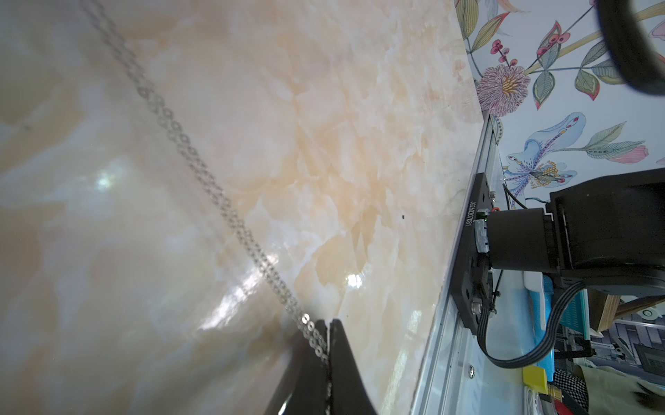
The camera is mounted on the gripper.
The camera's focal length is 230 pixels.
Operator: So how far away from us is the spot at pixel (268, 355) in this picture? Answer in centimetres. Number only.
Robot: 8.2
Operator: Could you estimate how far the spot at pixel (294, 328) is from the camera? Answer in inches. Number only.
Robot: 3.6
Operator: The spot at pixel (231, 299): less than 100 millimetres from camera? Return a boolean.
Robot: True
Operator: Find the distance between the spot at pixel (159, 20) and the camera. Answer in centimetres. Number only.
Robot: 6.9
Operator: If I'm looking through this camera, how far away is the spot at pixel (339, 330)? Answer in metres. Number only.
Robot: 0.086
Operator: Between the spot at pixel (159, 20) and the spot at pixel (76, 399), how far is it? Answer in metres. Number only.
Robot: 0.093
